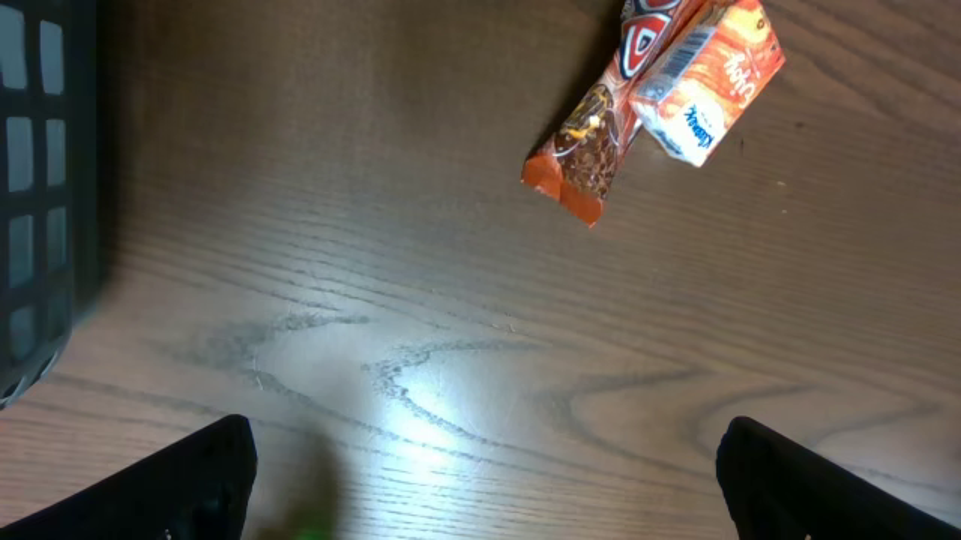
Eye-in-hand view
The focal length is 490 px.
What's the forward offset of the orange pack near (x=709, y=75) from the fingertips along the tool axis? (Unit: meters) 0.180m.
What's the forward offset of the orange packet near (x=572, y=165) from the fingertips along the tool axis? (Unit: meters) 0.178m.
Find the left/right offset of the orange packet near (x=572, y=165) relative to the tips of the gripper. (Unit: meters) Right by 0.046m.
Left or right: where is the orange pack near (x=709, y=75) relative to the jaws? Right.
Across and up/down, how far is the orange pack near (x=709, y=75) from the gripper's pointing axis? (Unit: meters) Right by 0.109m, up by 0.054m.
